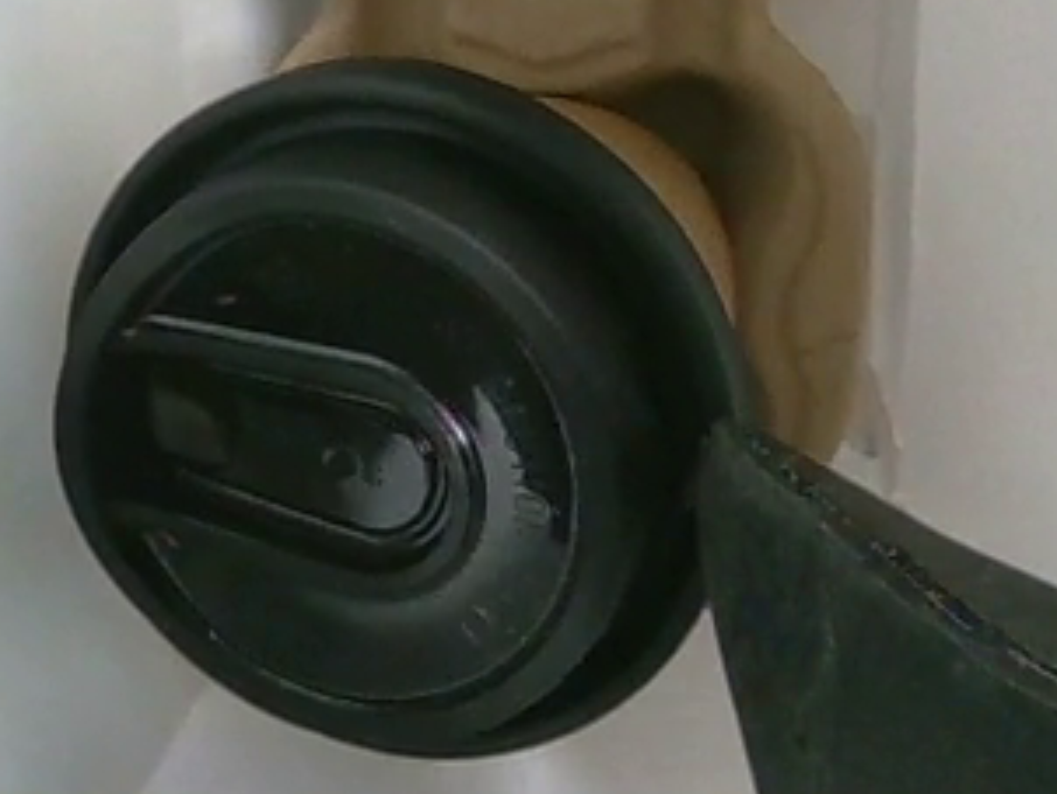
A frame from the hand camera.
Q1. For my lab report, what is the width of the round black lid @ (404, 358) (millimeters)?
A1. 67 mm.

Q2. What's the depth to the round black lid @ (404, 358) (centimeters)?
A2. 14.0 cm.

